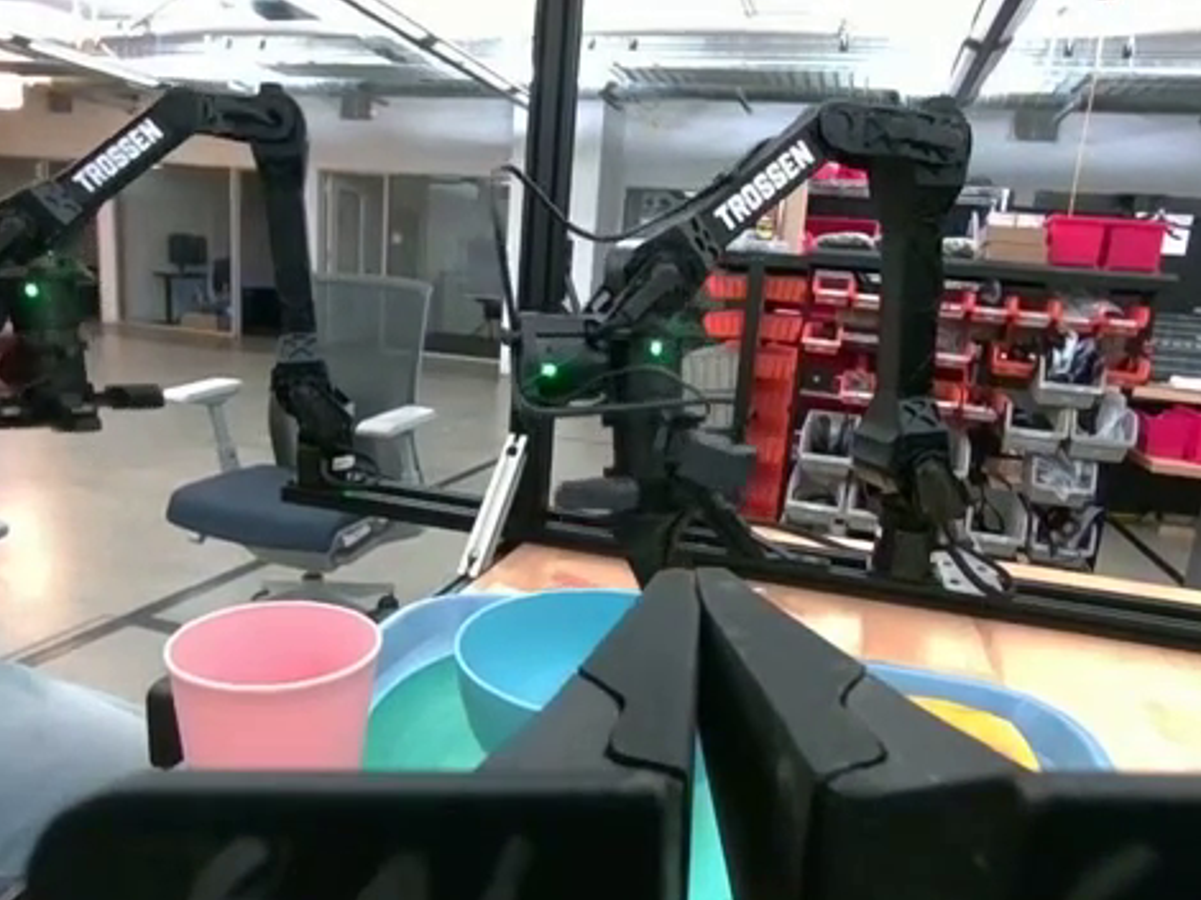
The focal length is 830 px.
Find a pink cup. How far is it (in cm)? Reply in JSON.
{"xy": [272, 660], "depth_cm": 35.8}
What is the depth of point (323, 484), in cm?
86.9
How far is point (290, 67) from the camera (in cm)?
469.1
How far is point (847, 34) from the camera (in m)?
4.174
